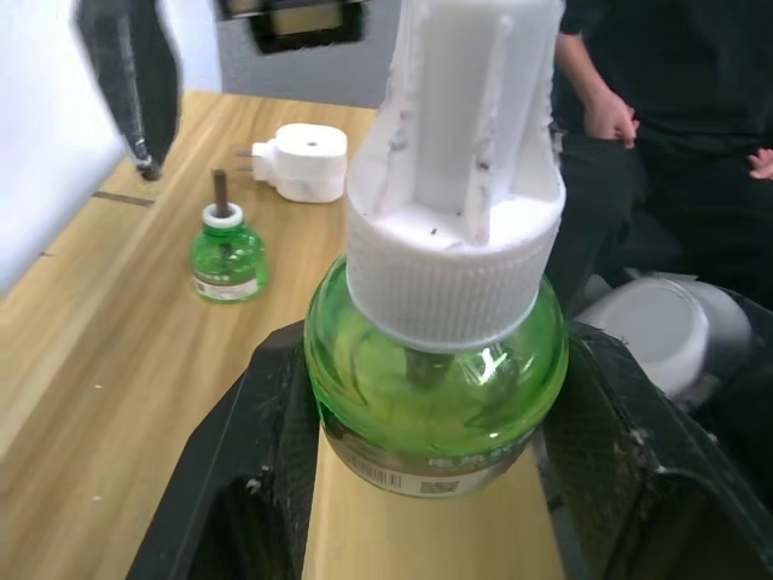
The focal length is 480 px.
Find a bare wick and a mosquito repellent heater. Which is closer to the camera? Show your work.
Bare wick: pixel (220, 191), depth ≈ 25.1 cm
Mosquito repellent heater: pixel (301, 161), depth ≈ 33.5 cm
Compare the depths: 25.1 < 33.5
Answer: bare wick
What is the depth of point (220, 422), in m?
0.064
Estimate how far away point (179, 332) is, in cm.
25.6
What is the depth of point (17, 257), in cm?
28.7
